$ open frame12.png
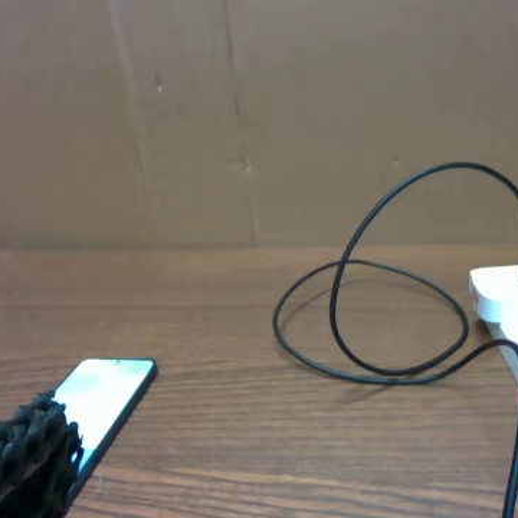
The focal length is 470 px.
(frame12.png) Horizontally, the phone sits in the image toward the left.
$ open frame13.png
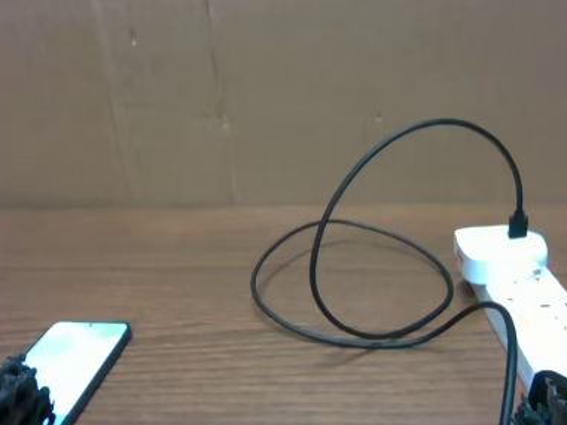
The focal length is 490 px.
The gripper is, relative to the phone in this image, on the right.
